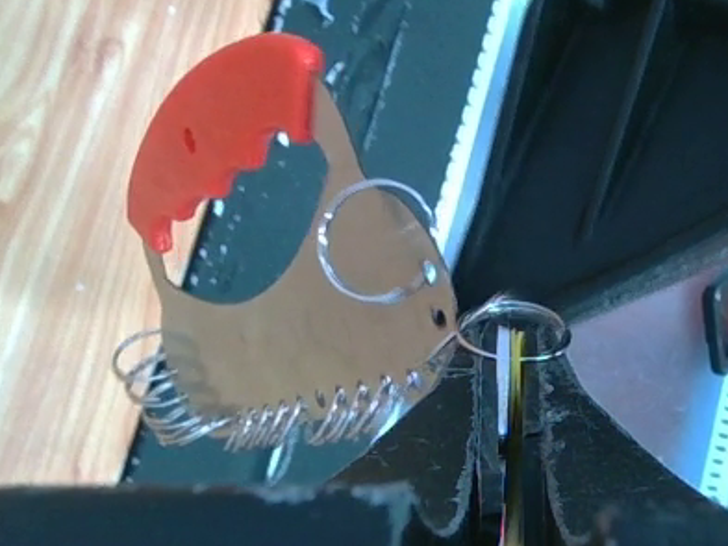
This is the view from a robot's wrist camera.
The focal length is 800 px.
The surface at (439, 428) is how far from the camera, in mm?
94

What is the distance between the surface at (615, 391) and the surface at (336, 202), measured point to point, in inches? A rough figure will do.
17

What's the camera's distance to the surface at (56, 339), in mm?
337

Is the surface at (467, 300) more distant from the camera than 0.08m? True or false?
True

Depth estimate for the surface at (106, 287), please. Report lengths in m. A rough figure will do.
0.35

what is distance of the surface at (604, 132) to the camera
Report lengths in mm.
142

